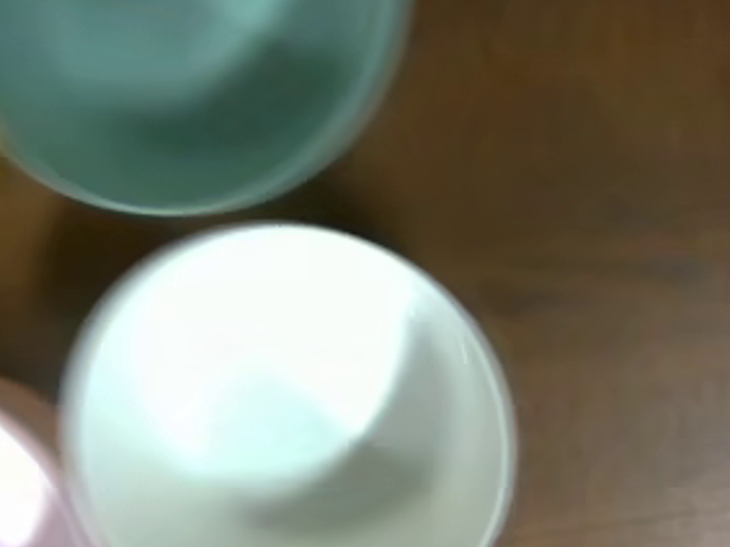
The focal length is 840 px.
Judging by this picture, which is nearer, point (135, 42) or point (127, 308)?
point (127, 308)

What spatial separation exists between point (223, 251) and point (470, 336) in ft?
0.233

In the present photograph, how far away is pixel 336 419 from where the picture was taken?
269 millimetres

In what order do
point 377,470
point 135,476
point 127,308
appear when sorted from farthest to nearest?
point 377,470 > point 135,476 > point 127,308

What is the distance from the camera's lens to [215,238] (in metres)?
0.217

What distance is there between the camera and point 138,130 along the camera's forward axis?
0.259 m

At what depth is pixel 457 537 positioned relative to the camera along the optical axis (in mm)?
246

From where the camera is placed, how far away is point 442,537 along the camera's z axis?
10.03 inches

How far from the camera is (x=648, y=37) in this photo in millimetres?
245

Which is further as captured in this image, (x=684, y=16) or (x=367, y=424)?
(x=367, y=424)

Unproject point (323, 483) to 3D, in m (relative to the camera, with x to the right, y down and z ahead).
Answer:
(-0.014, 0.069, 0.273)

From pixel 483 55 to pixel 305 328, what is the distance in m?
0.099

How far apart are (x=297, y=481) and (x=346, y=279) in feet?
0.230

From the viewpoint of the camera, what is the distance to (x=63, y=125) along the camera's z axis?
24.8 cm

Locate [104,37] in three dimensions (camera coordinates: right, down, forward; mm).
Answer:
(-81, -73, 257)

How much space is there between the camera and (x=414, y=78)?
253 mm

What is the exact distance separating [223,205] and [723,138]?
0.479ft

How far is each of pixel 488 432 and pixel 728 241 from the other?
91mm

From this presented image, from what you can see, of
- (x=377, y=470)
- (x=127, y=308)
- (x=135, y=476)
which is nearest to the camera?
(x=127, y=308)

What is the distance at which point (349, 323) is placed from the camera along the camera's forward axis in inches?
10.33

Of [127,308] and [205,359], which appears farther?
[205,359]

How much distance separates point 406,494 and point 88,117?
0.156 m

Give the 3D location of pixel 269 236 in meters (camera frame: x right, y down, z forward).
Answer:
(-0.025, -0.010, 0.222)
